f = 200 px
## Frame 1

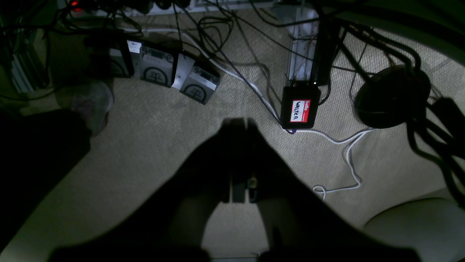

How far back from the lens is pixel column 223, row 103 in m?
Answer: 0.493 meters
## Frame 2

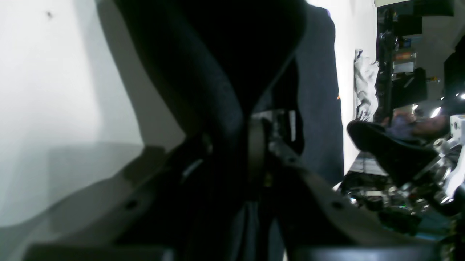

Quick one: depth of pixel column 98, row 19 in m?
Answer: 0.069 meters
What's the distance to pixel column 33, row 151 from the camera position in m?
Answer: 0.060 meters
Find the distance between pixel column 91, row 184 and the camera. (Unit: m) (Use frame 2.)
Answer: 0.073 meters
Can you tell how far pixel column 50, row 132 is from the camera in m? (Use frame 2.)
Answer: 0.063 meters
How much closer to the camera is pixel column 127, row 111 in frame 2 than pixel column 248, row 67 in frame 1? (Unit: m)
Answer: 0.369 meters
